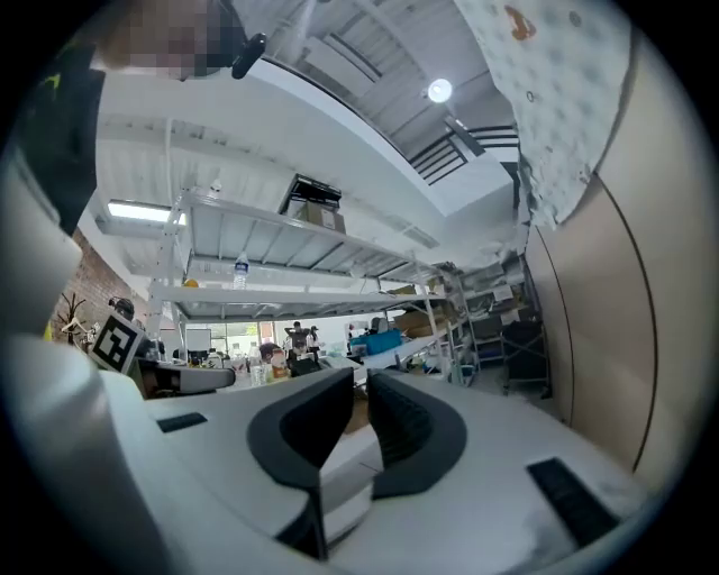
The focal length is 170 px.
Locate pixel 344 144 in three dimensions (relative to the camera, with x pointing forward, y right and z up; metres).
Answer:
(1.046, -0.115, 1.055)

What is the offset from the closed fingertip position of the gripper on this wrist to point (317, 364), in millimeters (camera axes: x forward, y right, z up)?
(739, -219, -368)

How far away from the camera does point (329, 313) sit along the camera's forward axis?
154.9cm

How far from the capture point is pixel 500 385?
1.77 m

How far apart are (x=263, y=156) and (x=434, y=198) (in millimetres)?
2131

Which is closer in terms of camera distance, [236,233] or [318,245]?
[236,233]

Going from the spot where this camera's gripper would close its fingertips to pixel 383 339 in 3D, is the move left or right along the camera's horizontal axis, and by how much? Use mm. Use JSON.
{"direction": "right", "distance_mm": 205}

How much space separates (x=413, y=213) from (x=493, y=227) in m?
1.95

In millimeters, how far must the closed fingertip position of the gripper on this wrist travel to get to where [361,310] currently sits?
1684

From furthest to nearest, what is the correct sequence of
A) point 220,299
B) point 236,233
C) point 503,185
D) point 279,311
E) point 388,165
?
point 503,185, point 388,165, point 279,311, point 236,233, point 220,299

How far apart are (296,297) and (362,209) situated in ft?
6.74

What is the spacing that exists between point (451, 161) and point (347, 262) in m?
2.53

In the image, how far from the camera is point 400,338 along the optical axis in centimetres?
150.2

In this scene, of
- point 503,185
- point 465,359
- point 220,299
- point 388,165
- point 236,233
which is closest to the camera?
point 220,299

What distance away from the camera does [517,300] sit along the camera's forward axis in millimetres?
2195

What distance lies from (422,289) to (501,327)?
77.40 inches

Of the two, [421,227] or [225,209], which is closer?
[225,209]

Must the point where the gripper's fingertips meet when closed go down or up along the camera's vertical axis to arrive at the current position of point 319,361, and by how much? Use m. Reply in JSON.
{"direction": "down", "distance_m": 0.368}

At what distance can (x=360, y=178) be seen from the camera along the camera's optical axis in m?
1.41

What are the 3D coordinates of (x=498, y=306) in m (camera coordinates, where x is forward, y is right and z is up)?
(2.399, 2.345, -0.343)

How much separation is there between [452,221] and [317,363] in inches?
104.87

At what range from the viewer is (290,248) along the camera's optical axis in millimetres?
1141

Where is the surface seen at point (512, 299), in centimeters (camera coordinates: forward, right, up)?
(224.2, 253.1, -22.4)

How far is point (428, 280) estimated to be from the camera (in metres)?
2.67

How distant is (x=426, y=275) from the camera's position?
2.63 meters

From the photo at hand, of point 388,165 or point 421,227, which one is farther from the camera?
point 421,227

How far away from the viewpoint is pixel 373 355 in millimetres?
1226
